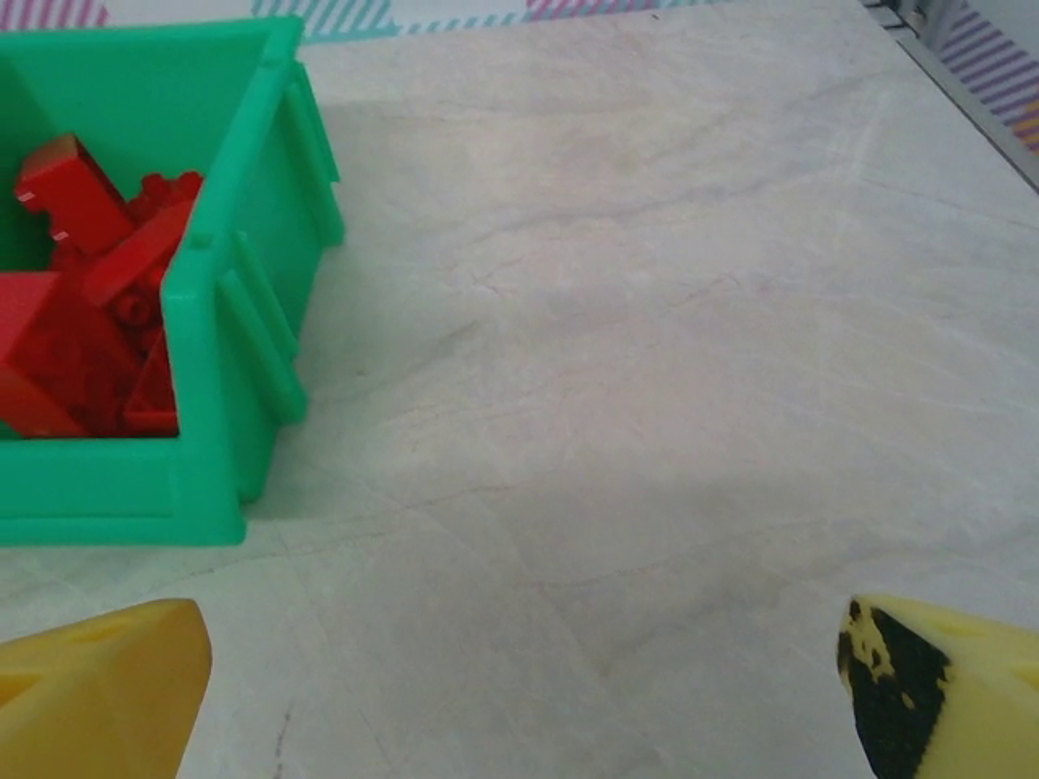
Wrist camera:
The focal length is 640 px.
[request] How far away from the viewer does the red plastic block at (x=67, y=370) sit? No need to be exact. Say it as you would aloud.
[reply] seven inches
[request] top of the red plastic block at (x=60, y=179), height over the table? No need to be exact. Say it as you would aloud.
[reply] two inches
